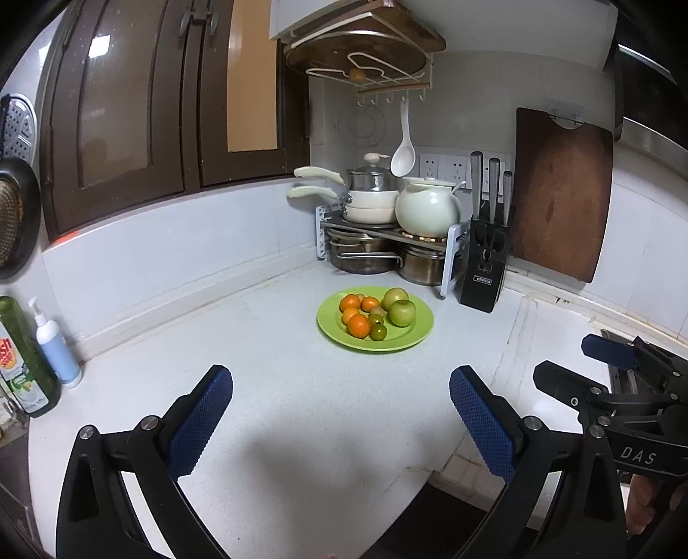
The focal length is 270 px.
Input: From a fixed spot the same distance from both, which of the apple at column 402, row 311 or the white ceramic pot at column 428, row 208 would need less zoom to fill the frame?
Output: The white ceramic pot.
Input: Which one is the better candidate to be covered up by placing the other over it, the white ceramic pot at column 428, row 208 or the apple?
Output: The apple.
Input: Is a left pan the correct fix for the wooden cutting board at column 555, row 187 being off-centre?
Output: No.
